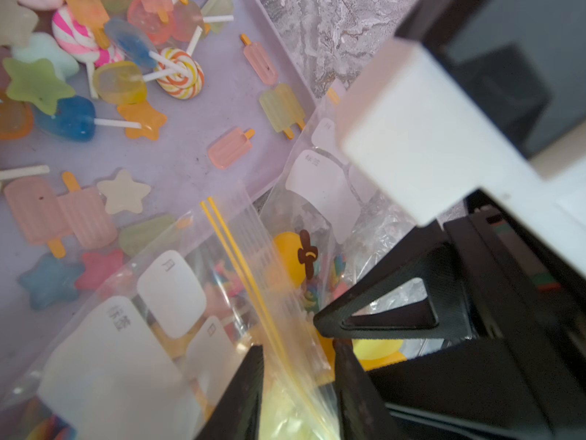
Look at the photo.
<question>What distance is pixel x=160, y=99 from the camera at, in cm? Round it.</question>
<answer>14 cm.</answer>
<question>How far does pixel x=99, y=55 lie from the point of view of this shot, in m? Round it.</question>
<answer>0.13 m.</answer>
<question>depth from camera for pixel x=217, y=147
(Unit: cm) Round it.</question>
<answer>15 cm.</answer>
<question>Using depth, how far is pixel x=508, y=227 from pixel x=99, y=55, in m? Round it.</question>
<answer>0.20 m.</answer>
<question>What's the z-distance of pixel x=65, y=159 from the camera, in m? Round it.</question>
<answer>0.12 m.</answer>
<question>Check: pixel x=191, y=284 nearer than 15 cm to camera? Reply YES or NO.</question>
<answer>YES.</answer>
